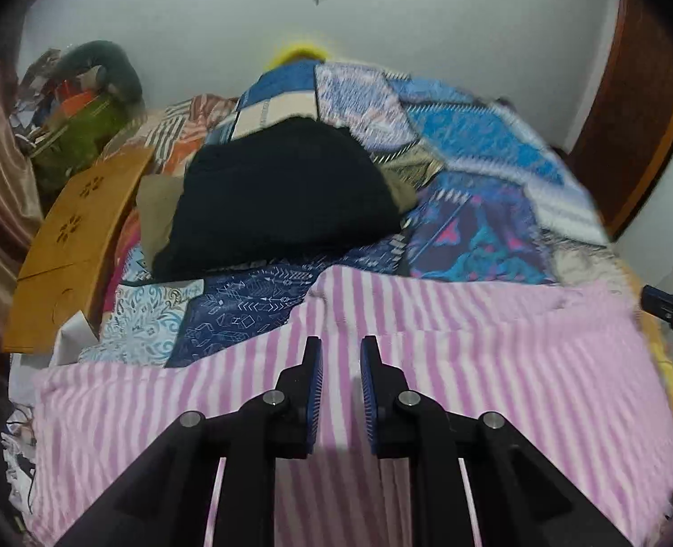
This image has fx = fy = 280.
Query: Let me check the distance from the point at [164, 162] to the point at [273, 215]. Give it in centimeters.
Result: 57.2 cm
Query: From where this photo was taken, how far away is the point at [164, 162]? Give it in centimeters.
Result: 58.5 cm
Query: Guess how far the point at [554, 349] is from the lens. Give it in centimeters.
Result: 12.3 cm
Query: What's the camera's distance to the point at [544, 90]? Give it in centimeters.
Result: 116.5 cm
